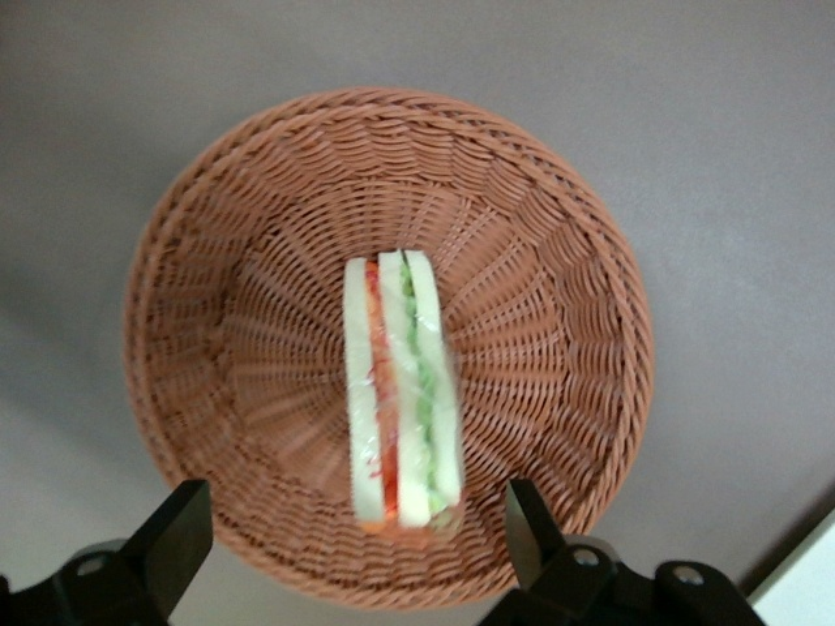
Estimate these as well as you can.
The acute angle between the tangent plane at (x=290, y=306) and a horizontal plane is 3°.
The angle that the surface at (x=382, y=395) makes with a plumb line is 39°.
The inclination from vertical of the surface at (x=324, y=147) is 33°.
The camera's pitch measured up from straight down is 14°.
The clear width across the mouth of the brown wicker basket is 11in.
